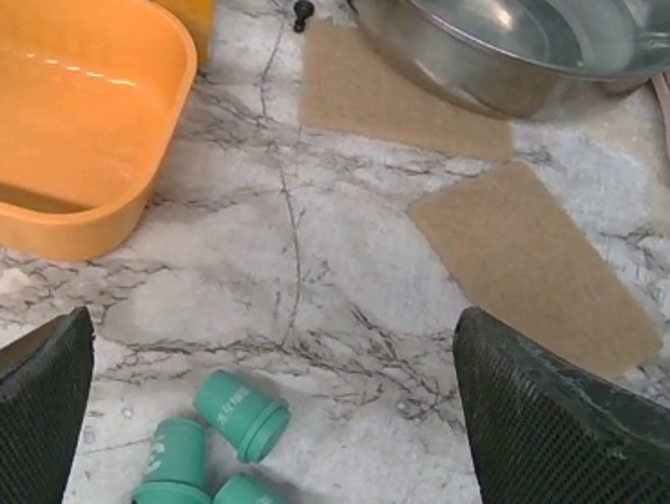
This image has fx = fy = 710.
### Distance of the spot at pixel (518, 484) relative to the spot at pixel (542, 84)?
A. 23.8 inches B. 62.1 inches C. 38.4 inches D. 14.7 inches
D

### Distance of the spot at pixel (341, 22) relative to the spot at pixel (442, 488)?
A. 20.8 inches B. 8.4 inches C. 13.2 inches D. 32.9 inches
C

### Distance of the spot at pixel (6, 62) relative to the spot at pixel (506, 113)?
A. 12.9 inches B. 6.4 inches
A

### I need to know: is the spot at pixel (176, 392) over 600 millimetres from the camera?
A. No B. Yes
A

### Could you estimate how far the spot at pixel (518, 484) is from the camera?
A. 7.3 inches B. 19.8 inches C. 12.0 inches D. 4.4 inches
D

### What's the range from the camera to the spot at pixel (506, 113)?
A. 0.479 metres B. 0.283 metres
A

